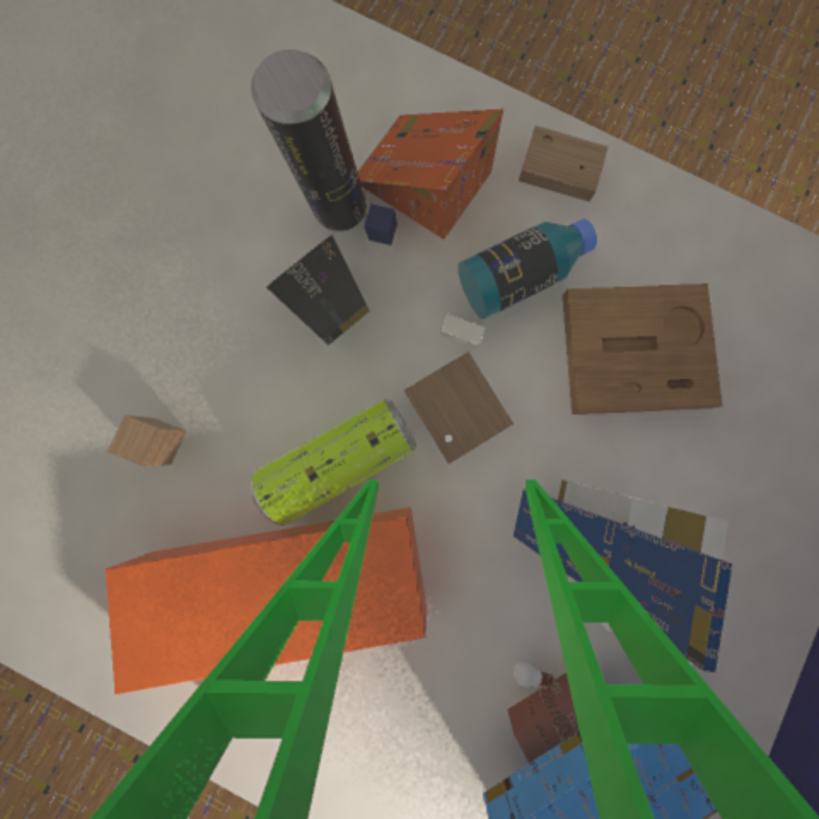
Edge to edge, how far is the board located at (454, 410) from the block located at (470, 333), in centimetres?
about 0.7 cm
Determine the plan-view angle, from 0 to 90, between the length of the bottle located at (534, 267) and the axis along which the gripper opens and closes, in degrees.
about 27°
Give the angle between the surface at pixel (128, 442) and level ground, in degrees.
about 0°
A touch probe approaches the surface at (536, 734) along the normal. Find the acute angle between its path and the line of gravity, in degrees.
about 1°
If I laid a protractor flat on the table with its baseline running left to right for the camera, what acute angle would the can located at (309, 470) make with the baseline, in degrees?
about 29°
